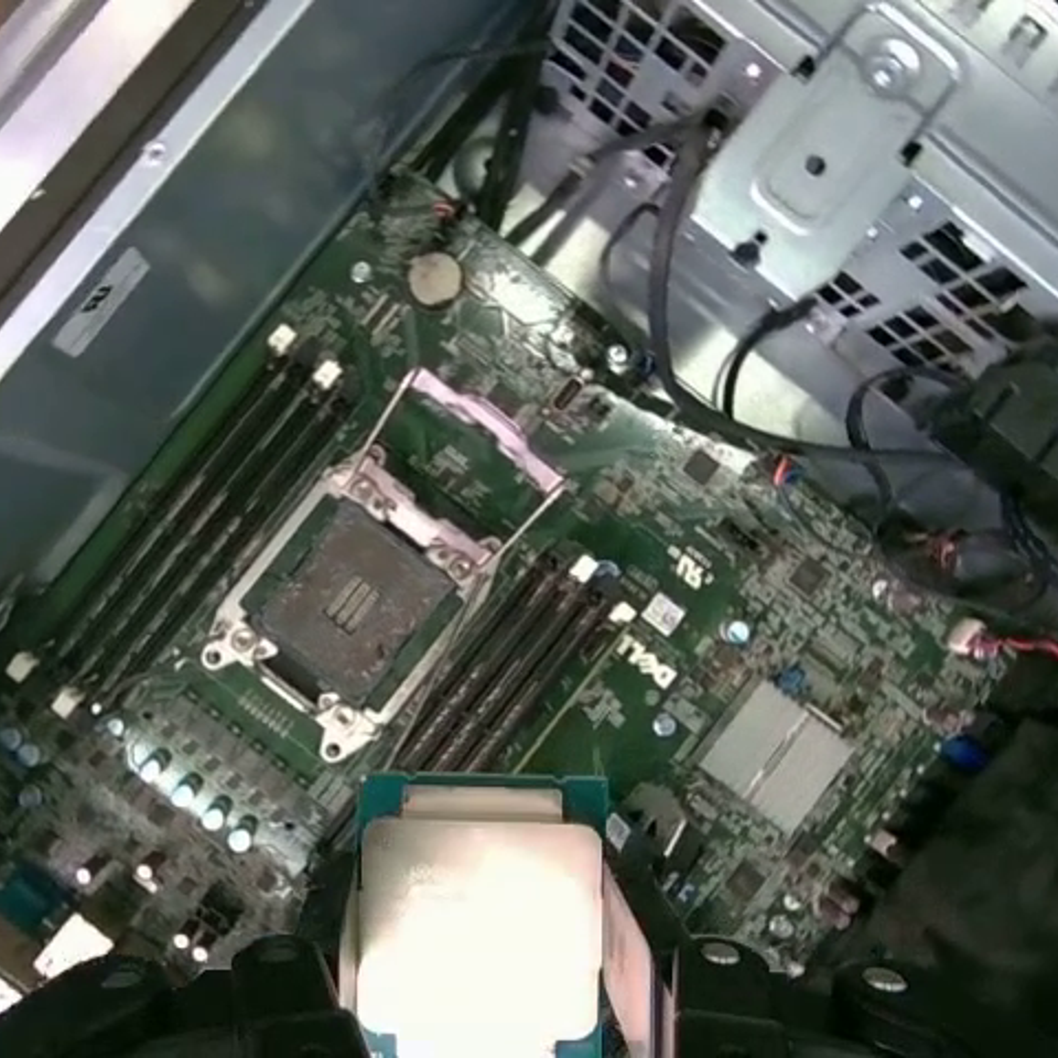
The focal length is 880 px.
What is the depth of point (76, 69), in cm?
34.3
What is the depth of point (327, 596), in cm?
32.3
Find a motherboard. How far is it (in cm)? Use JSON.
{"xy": [426, 541], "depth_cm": 32.1}
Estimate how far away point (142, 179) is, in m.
0.176
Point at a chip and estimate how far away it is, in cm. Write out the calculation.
Location: (362, 589)
Edge pixels: (301, 668), (402, 540)
Size in the image = sqrt((402 - 301)^2 + (668 - 540)^2) = 163 px
Physical size: about 6.0 cm
Distance = focal length * physical size / size in the image = 880 * 6.0 / 163 = 32.4 cm
